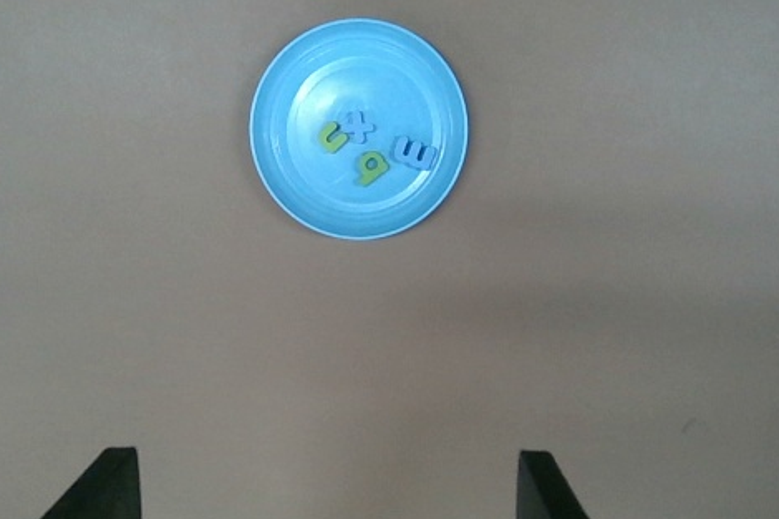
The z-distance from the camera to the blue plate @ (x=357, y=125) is 60.6 cm.
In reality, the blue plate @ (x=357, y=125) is 19.9 cm wide.
